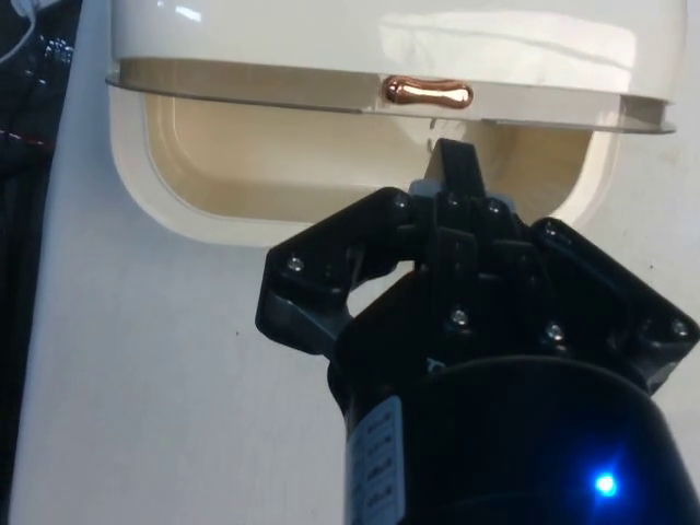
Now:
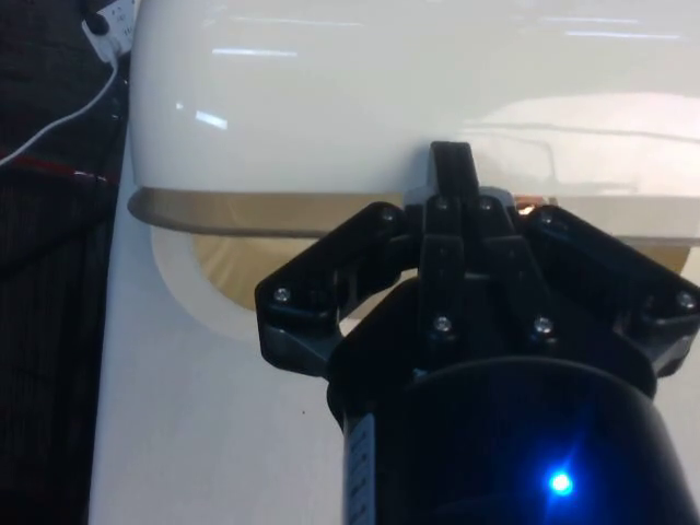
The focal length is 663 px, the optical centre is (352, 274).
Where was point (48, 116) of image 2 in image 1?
out of view
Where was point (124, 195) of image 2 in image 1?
[67, 114]
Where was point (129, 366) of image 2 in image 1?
[65, 286]
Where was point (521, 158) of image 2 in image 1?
[453, 46]
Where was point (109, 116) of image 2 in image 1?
[24, 71]
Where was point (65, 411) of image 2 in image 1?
out of view
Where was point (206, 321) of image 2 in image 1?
[159, 215]
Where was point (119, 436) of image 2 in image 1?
[53, 356]
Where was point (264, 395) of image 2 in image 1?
[199, 316]
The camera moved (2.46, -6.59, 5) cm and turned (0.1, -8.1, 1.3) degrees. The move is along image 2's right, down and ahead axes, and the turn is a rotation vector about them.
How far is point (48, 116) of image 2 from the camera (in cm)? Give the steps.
Match in image 1: out of view, so can't triangulate
Estimated depth ~ 130.7 cm
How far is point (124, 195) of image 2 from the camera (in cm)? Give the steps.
Match in image 1: (67, 114)
Lens distortion: small
With the camera's turn undone = (67, 114) rotated by (-0.1, 8.1, -1.3) degrees = (169, 128)
Parallax in y = 128 - 195 = -67 px
Pixels from centre = 128 - 274 = -146 px
Depth = (focal length * move down - pixels from centre * move ahead) / parallax = (663 * (-6.59) - (-146) * 5) / (-67) = (-4369.17 - (-730)) / (-67) = -3639.17 / (-67) = 54.3 cm
